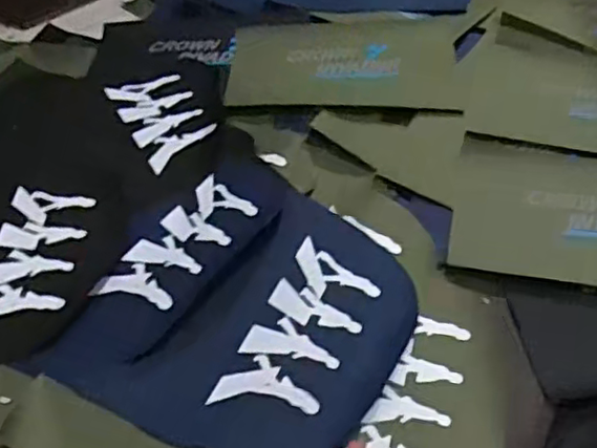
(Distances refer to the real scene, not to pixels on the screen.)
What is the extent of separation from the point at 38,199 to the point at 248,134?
256mm

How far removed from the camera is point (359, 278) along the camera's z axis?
0.69 m

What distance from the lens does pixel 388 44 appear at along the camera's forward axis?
3.149 feet

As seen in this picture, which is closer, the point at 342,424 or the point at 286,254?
the point at 342,424

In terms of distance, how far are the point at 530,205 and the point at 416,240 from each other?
14.1cm

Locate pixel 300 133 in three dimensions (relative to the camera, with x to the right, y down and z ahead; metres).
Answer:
(0.003, -0.111, 0.832)

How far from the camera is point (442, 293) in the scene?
0.68 metres

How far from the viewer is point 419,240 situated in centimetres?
72.9

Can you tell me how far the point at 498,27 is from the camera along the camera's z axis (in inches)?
37.57

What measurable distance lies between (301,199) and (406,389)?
9.88 inches

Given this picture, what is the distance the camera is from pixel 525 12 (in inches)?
38.22

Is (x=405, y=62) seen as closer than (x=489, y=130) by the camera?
No

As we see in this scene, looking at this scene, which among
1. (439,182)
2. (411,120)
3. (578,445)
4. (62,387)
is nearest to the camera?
(578,445)

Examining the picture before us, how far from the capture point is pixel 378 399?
2.020ft

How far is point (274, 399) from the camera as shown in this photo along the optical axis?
2.054ft

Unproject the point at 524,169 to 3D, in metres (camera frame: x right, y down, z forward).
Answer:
(0.270, -0.065, 0.786)

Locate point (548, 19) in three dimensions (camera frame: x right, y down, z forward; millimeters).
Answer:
(363, -297, 954)

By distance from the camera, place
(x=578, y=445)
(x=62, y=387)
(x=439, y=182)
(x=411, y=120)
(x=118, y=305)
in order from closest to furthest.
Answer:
(x=578, y=445) < (x=62, y=387) < (x=118, y=305) < (x=439, y=182) < (x=411, y=120)

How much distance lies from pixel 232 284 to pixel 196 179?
16.4 cm

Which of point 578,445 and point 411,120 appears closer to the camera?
point 578,445

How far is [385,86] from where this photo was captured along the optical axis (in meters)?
0.90

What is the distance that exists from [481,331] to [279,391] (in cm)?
20.4

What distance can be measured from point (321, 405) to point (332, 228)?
202 millimetres
